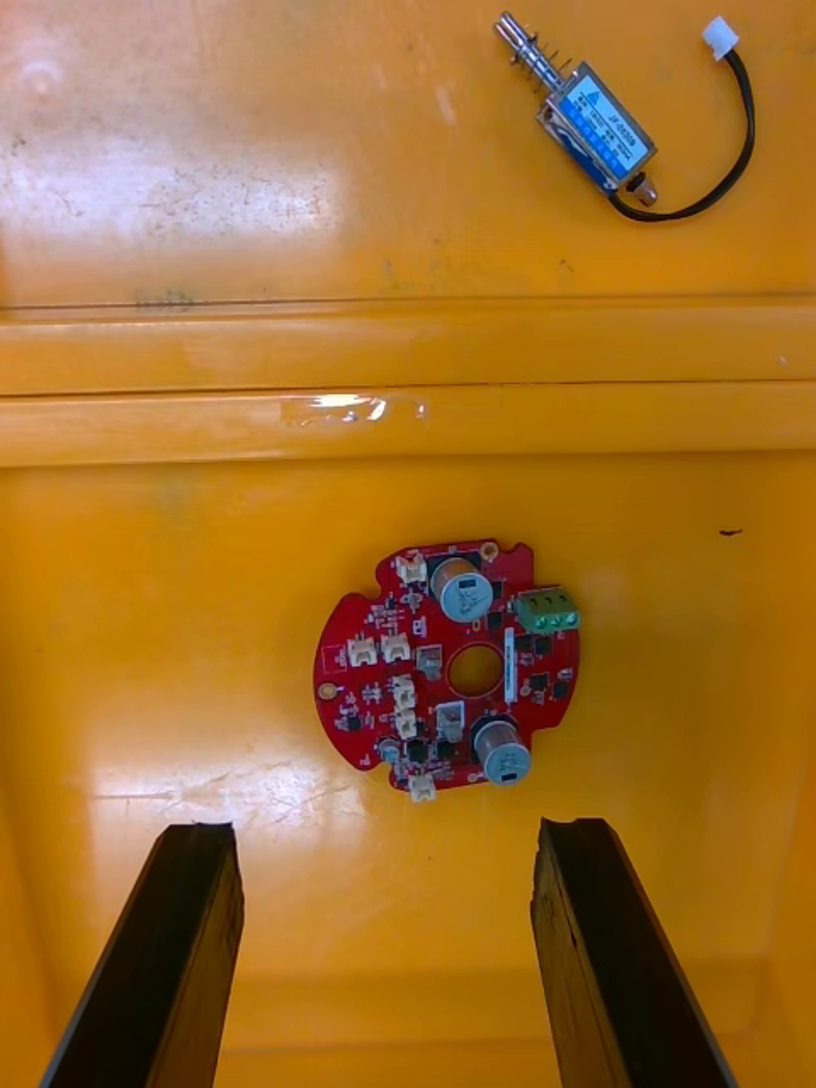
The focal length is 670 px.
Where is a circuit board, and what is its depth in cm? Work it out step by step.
Location: (391, 677)
Edge pixels: (315, 685), (579, 655)
Apparent span = sqrt((579 - 315)**2 + (685 - 655)**2) = 266 px
Real span ~ 9.1 cm
Depth = focal length * real span / apparent span = 670 * 9.1 / 266 = 22.9 cm
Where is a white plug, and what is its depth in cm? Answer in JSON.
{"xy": [721, 39], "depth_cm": 17.6}
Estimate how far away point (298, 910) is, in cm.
26.6
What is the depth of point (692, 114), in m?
0.186
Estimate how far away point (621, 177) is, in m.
0.176
